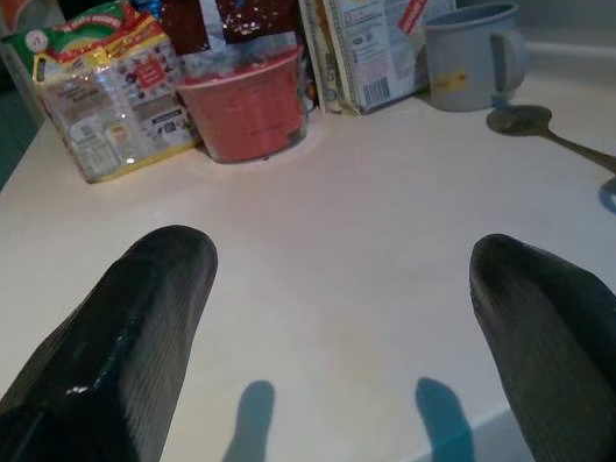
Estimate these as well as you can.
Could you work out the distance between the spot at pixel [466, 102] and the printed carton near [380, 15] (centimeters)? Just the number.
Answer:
12.0
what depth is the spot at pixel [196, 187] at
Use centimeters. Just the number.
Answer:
42.9
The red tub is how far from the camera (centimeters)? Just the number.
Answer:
41.9
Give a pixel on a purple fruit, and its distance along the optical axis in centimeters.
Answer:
no purple fruit visible
